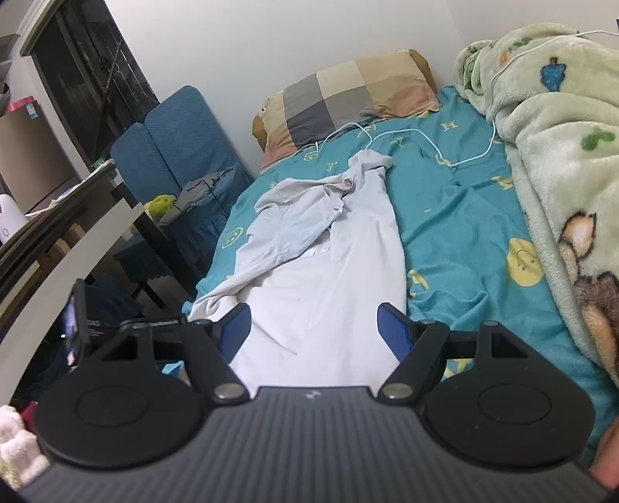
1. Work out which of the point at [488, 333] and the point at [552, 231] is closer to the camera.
Between the point at [552, 231] and the point at [488, 333], the nearer to the camera turns out to be the point at [488, 333].
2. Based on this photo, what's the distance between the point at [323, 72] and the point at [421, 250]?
Straight-line distance, the point at [323, 72] to the point at [421, 250]: 98.0 centimeters.
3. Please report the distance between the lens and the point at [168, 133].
Seen from the camera, the point at [168, 133] lies at a depth of 131.9 centimeters.
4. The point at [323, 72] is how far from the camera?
The estimated depth of the point at [323, 72] from the camera is 104.6 centimeters.
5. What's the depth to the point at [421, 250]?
The estimated depth of the point at [421, 250] from the camera is 37.7 centimeters.
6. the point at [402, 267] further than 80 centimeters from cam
no
